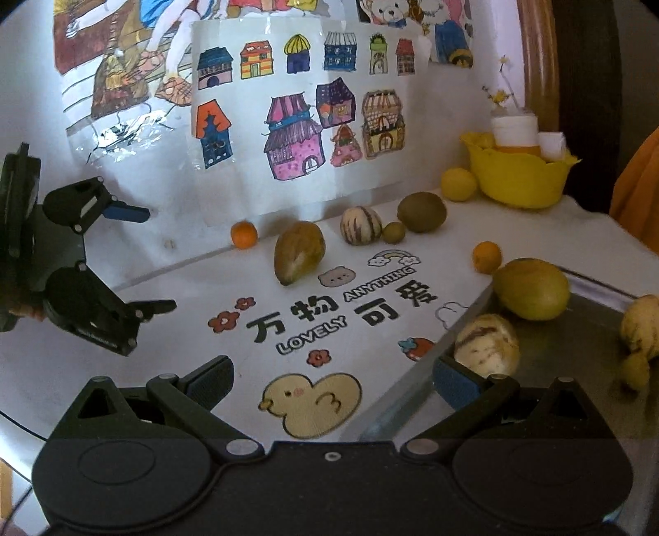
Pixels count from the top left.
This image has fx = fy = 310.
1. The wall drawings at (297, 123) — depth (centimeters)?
35.8 centimeters
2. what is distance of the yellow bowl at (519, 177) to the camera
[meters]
0.386 meters
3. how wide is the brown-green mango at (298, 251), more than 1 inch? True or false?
true
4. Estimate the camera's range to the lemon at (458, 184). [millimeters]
453 millimeters
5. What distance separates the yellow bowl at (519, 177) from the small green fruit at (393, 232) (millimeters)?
230 millimeters
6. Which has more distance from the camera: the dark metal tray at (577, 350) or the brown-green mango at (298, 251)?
the brown-green mango
